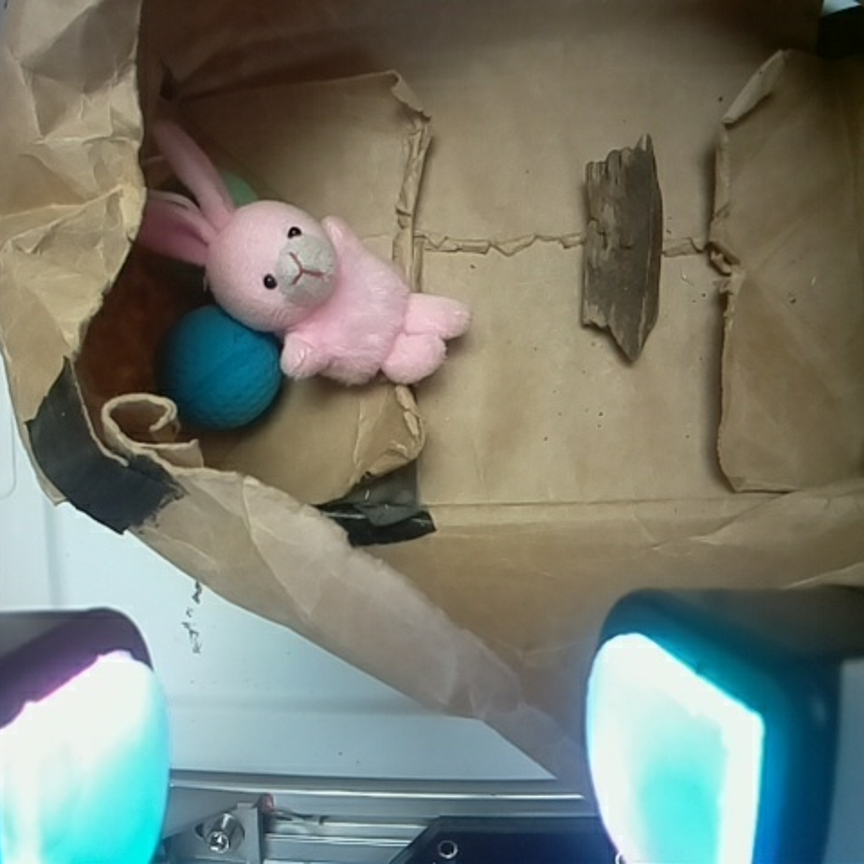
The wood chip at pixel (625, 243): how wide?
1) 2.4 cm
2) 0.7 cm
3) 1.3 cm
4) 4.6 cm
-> 1) 2.4 cm
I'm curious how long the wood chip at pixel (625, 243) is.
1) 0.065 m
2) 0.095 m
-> 1) 0.065 m
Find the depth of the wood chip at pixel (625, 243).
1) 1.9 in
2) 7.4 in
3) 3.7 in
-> 2) 7.4 in
